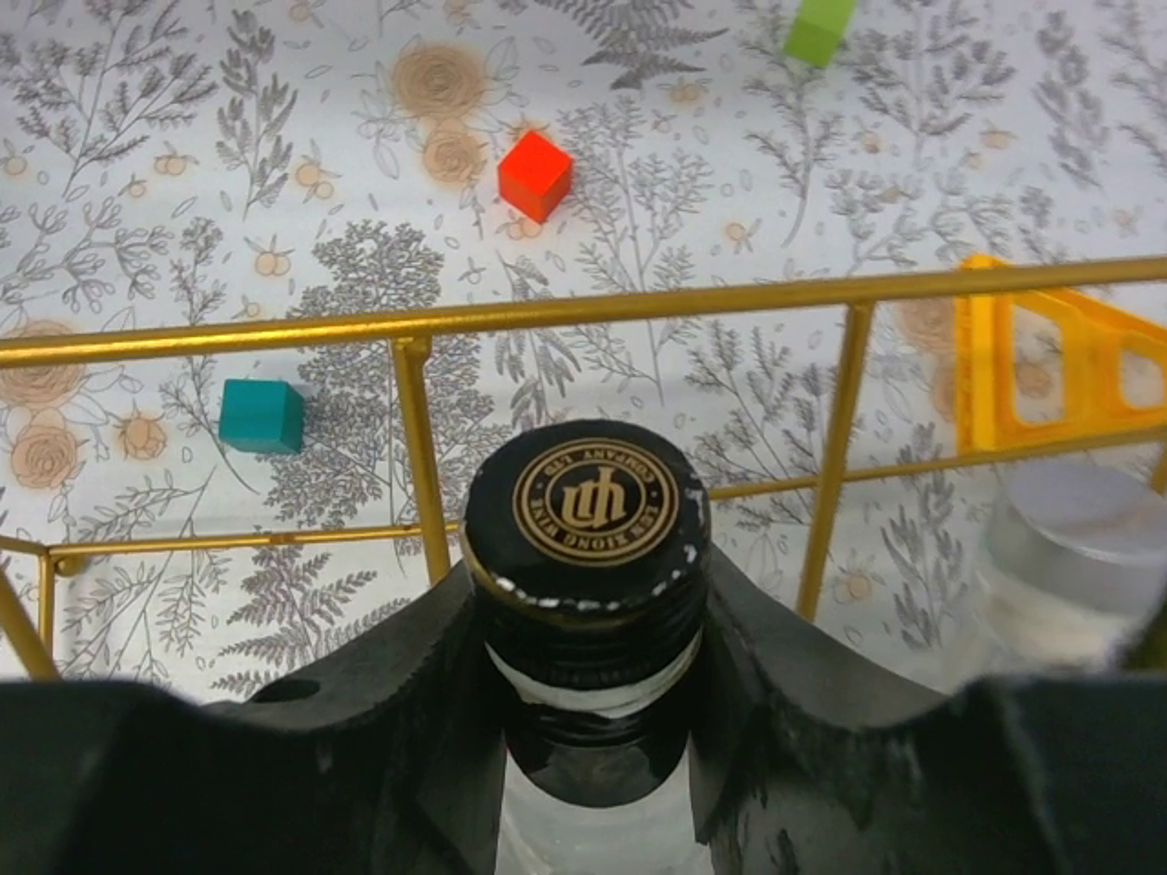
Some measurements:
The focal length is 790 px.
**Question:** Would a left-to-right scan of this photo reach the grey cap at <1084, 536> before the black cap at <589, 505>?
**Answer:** no

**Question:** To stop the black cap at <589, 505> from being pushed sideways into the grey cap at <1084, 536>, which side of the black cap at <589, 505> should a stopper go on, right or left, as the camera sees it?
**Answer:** right

